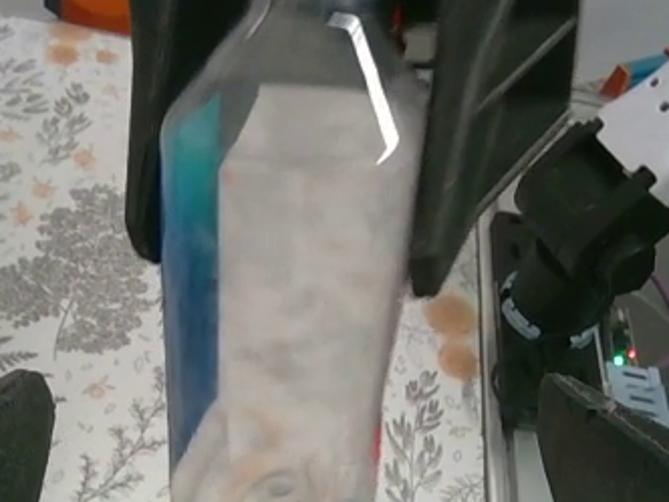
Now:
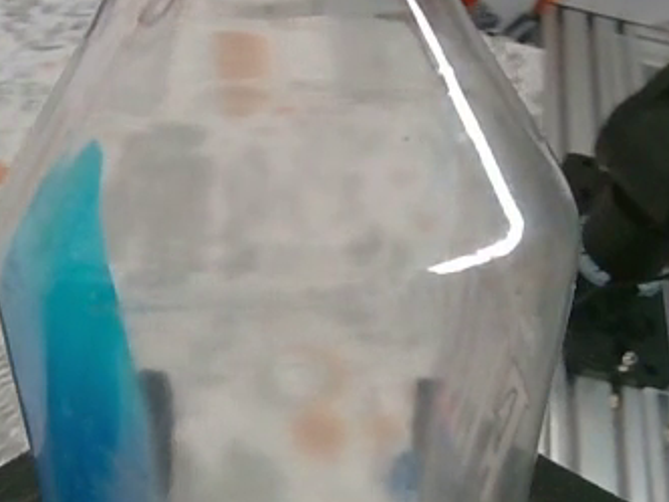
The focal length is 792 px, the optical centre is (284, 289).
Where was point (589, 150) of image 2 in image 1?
[514, 206]
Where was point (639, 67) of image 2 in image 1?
[562, 127]
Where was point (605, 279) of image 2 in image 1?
[536, 333]
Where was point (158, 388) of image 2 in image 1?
moved
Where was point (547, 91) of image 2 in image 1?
hidden
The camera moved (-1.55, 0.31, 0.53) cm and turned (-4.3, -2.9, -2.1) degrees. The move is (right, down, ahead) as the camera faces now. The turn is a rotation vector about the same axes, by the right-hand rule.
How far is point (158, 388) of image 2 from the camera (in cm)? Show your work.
Match in image 1: it moved, so can't triangulate
Depth by eye: about 6.4 cm
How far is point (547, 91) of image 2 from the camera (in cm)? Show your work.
Match in image 1: hidden, so can't triangulate
Depth by eye: about 66.8 cm
